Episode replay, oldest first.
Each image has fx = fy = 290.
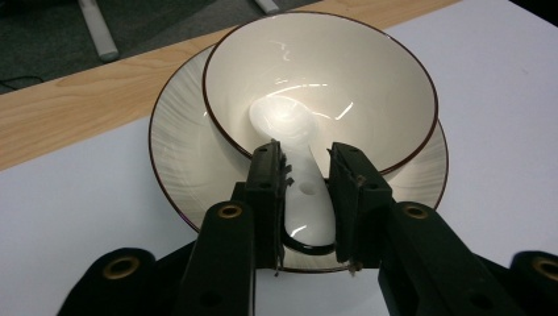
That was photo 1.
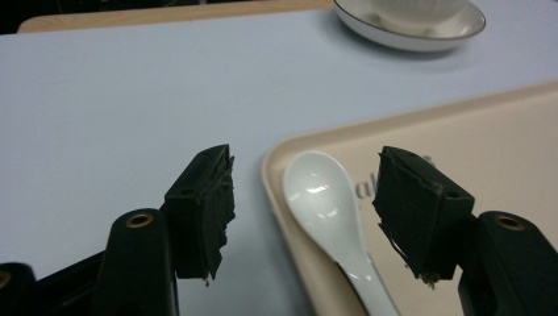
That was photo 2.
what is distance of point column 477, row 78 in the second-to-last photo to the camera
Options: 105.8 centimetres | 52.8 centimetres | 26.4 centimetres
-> 26.4 centimetres
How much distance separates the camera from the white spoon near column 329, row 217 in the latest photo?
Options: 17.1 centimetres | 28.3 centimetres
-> 17.1 centimetres
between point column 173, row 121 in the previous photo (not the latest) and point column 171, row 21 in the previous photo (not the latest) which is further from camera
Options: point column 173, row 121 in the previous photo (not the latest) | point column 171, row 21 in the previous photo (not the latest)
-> point column 171, row 21 in the previous photo (not the latest)
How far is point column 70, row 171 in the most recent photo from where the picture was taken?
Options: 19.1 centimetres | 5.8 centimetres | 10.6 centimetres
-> 19.1 centimetres
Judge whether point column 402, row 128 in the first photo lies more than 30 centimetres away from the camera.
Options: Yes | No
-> No
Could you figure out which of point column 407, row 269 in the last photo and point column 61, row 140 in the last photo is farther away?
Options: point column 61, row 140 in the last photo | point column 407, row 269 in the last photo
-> point column 61, row 140 in the last photo
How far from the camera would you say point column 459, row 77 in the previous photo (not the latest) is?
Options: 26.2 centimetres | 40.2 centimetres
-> 26.2 centimetres
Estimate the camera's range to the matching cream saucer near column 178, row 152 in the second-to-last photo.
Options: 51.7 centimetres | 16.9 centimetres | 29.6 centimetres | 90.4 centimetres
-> 16.9 centimetres
